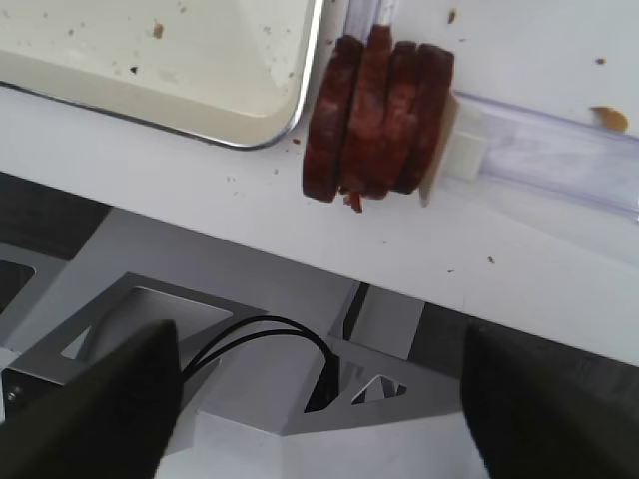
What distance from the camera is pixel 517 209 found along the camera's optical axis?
230 millimetres

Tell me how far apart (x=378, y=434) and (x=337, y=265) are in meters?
0.119

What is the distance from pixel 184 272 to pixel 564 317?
39.4 cm

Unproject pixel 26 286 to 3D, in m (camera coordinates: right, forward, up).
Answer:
(-0.288, 0.479, -0.061)

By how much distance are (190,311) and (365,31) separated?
359 millimetres

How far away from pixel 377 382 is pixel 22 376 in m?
0.234

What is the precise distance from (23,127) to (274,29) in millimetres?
152

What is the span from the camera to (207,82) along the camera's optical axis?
23.5 cm

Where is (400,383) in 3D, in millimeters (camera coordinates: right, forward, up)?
(53, 328, -107)

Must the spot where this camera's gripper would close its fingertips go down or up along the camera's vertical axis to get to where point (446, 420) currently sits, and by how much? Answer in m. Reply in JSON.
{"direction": "down", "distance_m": 0.073}

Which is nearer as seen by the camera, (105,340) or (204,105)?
(204,105)

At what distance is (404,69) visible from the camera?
16.8 cm

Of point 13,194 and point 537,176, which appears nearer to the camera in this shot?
point 537,176

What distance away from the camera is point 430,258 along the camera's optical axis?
24.9 cm

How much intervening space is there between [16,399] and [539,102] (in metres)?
0.342

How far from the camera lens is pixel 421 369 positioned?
0.326 metres

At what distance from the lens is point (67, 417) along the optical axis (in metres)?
0.076

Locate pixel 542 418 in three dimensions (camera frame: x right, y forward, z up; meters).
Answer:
(0.037, 0.081, -0.032)

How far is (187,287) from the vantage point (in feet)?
1.692

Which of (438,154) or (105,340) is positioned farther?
(105,340)

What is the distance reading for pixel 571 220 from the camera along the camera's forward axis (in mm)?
227

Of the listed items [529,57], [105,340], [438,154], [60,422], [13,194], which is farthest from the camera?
[13,194]

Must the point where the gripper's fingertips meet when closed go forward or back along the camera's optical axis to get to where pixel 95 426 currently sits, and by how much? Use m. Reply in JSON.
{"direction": "back", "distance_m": 0.040}

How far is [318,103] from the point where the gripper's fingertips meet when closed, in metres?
0.086

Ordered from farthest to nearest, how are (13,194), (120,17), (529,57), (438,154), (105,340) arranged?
1. (13,194)
2. (105,340)
3. (120,17)
4. (529,57)
5. (438,154)

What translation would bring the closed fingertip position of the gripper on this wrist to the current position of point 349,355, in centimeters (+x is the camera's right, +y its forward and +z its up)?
(2.4, 30.3, -8.1)

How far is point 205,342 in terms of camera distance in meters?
0.398
